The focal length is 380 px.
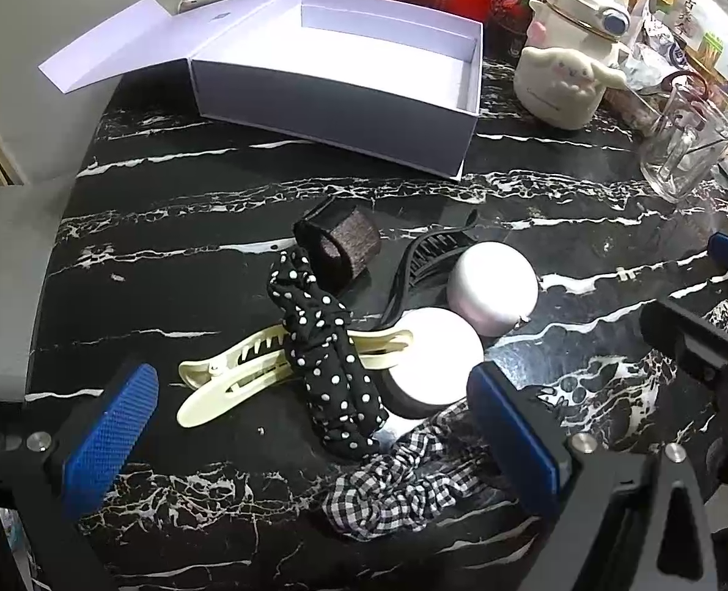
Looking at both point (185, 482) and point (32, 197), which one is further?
point (32, 197)

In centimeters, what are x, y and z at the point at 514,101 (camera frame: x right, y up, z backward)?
(17.1, 20.3, -34.6)

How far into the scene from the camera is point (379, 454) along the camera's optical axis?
173 millimetres

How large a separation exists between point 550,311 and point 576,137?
232 mm

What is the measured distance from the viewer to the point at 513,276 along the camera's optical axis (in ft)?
0.624

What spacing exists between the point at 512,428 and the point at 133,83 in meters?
0.439

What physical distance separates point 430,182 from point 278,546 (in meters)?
0.249

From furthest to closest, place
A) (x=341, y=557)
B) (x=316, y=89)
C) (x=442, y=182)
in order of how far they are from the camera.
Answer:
(x=442, y=182) → (x=316, y=89) → (x=341, y=557)

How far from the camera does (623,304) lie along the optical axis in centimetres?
23.5

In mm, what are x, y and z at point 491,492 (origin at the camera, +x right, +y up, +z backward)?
(68, -103, -168)

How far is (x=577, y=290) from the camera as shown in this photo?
23.5cm

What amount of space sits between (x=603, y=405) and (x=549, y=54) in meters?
0.282

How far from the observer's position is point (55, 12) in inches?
12.59

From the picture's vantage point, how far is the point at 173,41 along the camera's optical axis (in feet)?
0.881

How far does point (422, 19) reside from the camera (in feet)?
1.113

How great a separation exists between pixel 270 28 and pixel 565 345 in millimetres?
398

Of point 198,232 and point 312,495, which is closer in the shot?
point 312,495

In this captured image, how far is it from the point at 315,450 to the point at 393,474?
0.141 ft

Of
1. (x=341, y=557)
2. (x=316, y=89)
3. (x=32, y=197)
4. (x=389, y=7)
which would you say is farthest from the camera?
(x=32, y=197)

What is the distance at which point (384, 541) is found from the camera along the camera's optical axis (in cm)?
15.3

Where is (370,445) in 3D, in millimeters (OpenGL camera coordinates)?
(4, -67, -158)

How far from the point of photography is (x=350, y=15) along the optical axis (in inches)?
13.94

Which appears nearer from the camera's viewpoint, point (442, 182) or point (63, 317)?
point (63, 317)
